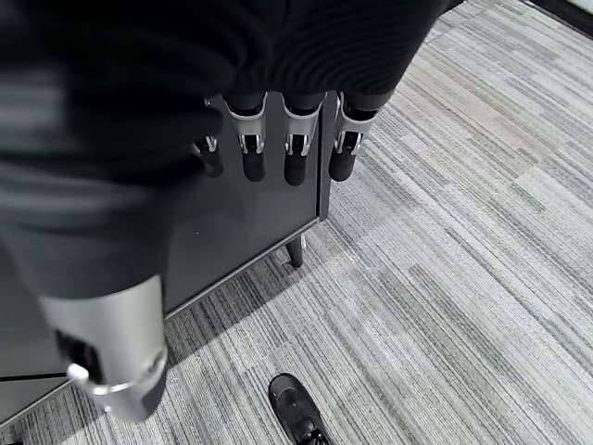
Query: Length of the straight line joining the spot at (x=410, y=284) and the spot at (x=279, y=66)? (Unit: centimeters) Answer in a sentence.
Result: The distance is about 61.4 centimeters.
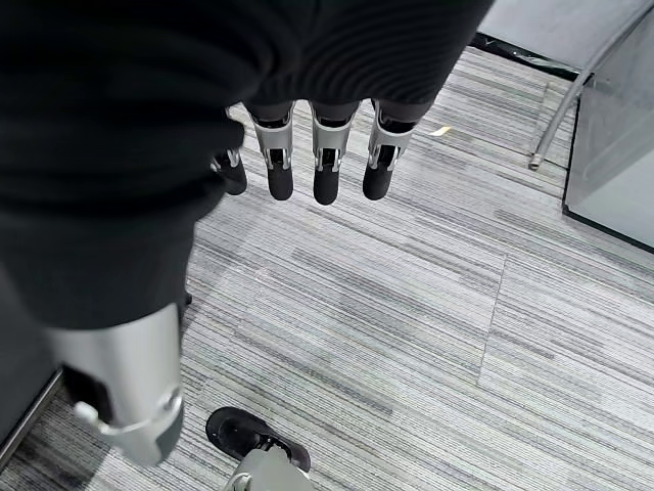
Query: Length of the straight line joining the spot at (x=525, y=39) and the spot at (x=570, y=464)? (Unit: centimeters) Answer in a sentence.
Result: The distance is about 108.8 centimeters.
